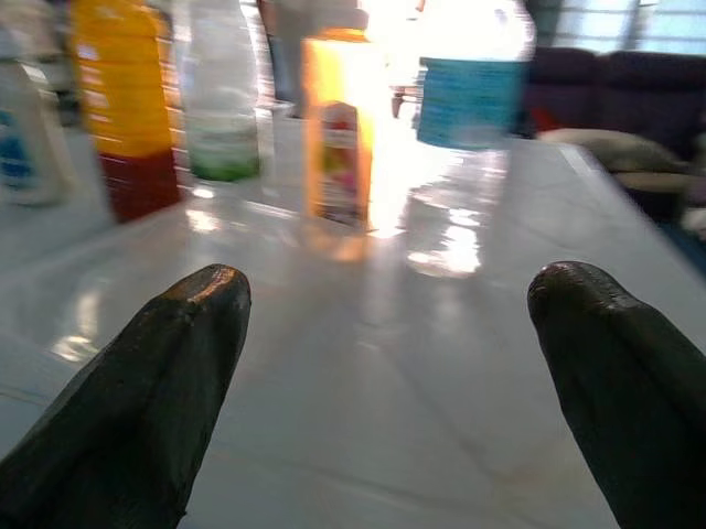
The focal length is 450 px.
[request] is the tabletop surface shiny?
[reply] Yes, it's reflective.
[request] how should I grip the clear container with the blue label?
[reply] Gently around its sides, without squeezing hard.
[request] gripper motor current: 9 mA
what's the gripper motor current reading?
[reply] 9 mA
[request] Along the viewing direction, how far away is the small orange bottle near (340,128) in centimetres?
[reply] Depth: 30.0 centimetres.
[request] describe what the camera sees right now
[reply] A blurry view past two dark gripper fingers of a glossy pale tabletop with several bottles and an orange container near a bright glare, and a dark sofa in the background.
